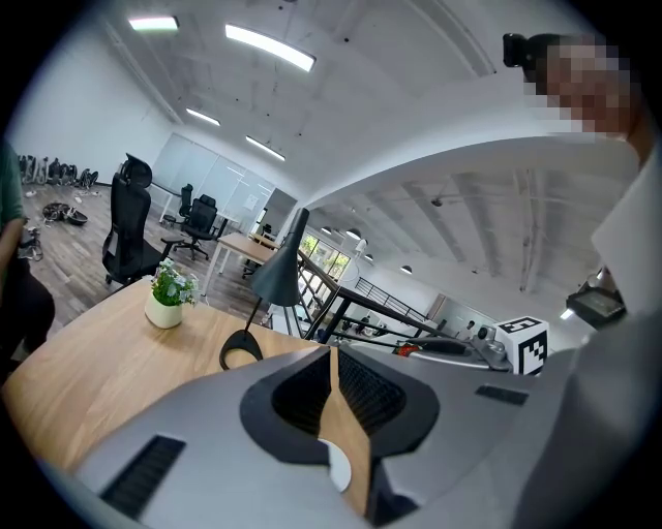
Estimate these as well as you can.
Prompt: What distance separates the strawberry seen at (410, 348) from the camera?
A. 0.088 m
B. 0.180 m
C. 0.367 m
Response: B

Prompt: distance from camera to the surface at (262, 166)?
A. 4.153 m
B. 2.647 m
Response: A

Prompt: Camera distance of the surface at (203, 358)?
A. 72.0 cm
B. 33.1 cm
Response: B

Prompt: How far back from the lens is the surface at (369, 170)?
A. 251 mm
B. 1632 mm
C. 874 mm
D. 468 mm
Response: B

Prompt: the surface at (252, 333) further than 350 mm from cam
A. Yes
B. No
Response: A

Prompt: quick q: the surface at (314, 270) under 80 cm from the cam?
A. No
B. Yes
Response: A

